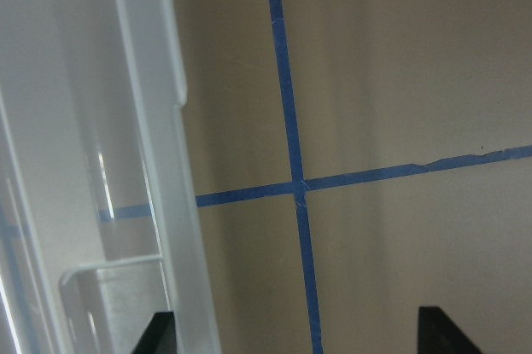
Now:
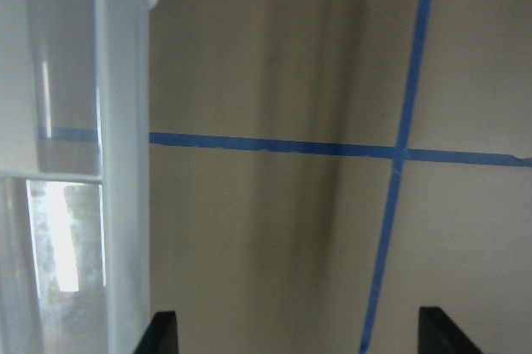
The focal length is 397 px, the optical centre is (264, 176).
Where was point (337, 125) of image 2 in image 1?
[229, 173]
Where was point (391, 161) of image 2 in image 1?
[292, 195]
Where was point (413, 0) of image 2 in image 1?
[268, 44]
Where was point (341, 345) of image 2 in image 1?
out of view
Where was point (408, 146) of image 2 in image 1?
[305, 177]
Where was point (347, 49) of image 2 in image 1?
[218, 102]
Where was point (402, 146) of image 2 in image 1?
[299, 179]
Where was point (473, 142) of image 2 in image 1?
[369, 161]
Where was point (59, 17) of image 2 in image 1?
out of view
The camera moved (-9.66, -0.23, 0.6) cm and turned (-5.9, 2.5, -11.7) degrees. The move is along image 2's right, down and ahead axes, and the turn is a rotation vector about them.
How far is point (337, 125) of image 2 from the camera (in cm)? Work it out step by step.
Match in image 1: (229, 173)
Lens distortion: small
Without the rotation = (229, 173) rotated by (5.9, -2.5, 11.7) degrees = (217, 123)
Disparity in x = 217 - 337 = -120 px
Pixels from centre = 217 - 264 = -47 px
Depth = (focal length × move right - pixels from centre × move ahead) / disparity = (397 × (-9.66) - (-47) × 0.6) / (-120) = (-3835.02 - (-28.2)) / (-120) = -3806.82 / (-120) = 31.7 cm
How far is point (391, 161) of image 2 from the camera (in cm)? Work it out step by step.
Match in image 1: (292, 195)
Lens distortion: small
Without the rotation = (292, 195) rotated by (5.9, -2.5, 11.7) degrees = (274, 158)
Disparity in x = 274 - 391 = -117 px
Pixels from centre = 274 - 264 = 10 px
Depth = (focal length × move right - pixels from centre × move ahead) / disparity = (397 × (-9.66) - 10 × 0.6) / (-117) = (-3835.02 - 6) / (-117) = -3841.02 / (-117) = 32.8 cm
